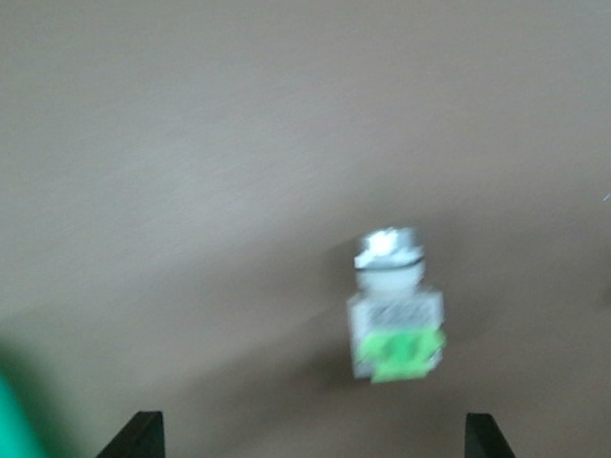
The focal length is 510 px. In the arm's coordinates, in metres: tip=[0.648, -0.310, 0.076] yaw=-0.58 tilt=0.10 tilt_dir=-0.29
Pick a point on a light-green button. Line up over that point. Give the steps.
Light-green button: pixel (393, 321)
Spot straight below the gripper: (311, 348)
Gap right in the image ≈ 0.035 m
Gap up in the image ≈ 0.020 m
Image right, in the arm's axes = (cos(yaw), sin(yaw)) = (cos(-0.58), sin(-0.58)) = (0.836, -0.548)
Image up, in the arm's axes = (-sin(yaw), cos(yaw)) = (0.548, 0.836)
Move = gap right * image right + gap up * image up = 0.035 * (0.836, -0.548) + 0.020 * (0.548, 0.836) = (0.040, -0.002) m
New position = tip + move = (0.648, -0.310) + (0.040, -0.002) = (0.688, -0.312) m
Length of the move = sqrt(0.040^2 + (-0.002)^2) = 0.040 m
Already lined up (within 0.02 m)? 0.040 >= 0.02, so no
